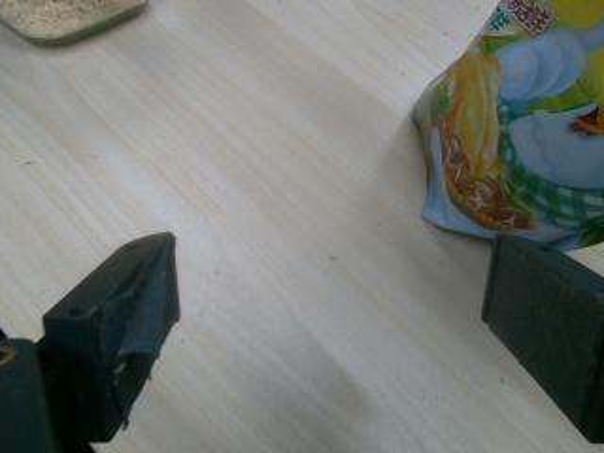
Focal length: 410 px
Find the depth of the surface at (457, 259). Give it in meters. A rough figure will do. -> 0.18
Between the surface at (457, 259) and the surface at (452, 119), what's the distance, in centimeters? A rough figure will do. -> 6
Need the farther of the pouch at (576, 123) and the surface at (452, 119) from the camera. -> surface at (452, 119)
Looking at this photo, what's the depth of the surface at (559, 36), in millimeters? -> 130
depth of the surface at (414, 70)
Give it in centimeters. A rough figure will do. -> 24
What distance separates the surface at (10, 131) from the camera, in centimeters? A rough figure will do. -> 16
